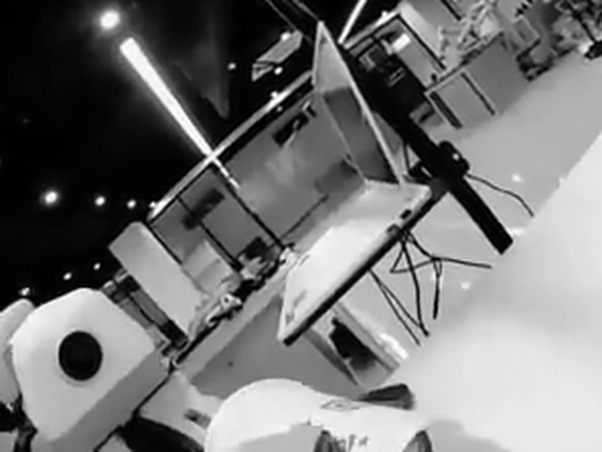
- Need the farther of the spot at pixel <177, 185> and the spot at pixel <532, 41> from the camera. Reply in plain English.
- The spot at pixel <177, 185> is further.
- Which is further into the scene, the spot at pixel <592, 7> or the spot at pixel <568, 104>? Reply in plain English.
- The spot at pixel <592, 7>.
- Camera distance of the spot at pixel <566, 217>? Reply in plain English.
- 0.49 m from the camera.
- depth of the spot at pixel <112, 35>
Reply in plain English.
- Approximately 2.93 m.
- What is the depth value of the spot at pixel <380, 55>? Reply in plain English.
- Roughly 5.05 m.
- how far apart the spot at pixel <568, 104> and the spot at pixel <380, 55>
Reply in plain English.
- The distance is about 2.73 m.
